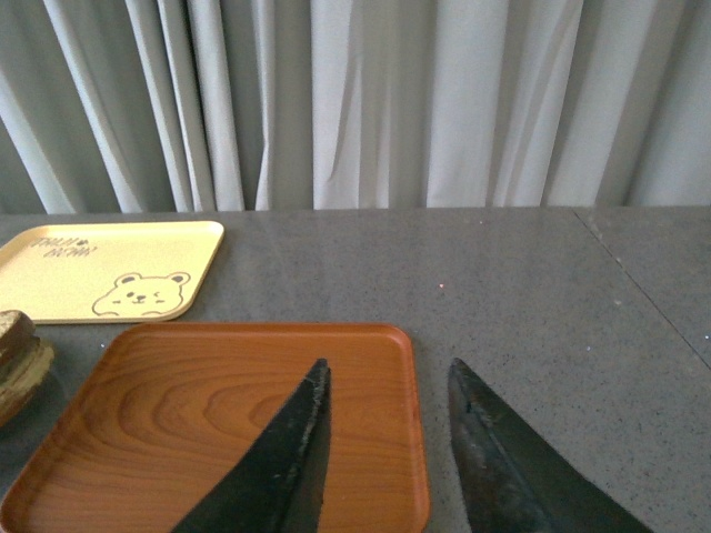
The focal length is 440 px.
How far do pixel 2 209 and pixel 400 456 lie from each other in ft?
2.611

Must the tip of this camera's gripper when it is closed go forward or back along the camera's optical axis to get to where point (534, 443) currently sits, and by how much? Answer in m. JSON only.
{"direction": "back", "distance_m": 0.029}

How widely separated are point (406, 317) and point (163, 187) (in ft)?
1.569

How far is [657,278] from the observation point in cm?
55.0

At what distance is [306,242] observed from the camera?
24.75 inches

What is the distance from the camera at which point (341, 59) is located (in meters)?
0.573

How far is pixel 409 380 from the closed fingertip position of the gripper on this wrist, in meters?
0.320

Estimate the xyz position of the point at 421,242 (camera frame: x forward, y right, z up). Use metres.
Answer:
(0.625, 0.093, 0.041)

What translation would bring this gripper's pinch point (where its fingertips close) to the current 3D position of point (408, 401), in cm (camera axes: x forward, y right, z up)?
(29.0, 3.8, -9.2)

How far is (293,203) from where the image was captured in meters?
0.731

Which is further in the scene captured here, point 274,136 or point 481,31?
point 274,136

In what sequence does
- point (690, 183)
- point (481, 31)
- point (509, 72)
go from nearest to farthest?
point (481, 31), point (509, 72), point (690, 183)

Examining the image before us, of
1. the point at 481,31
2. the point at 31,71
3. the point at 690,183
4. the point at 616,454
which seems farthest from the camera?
the point at 690,183

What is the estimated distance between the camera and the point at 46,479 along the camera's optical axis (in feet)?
1.097

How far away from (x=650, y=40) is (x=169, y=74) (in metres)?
0.648

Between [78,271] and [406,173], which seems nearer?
[78,271]

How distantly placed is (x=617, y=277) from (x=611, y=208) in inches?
8.56

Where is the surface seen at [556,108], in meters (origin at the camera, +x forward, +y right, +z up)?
(0.605, 0.276, 0.226)

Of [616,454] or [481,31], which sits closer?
[616,454]

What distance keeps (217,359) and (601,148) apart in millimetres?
602

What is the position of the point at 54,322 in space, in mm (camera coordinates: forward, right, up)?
(487, -335, -56)

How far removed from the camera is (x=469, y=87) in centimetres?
59.4

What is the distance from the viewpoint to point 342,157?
660 millimetres

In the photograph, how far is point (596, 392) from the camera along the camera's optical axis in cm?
40.0

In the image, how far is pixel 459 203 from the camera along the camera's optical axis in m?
0.706

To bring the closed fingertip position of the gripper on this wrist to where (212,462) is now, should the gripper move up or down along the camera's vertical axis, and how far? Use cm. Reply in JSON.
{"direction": "down", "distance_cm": 12.8}

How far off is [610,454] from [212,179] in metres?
0.630
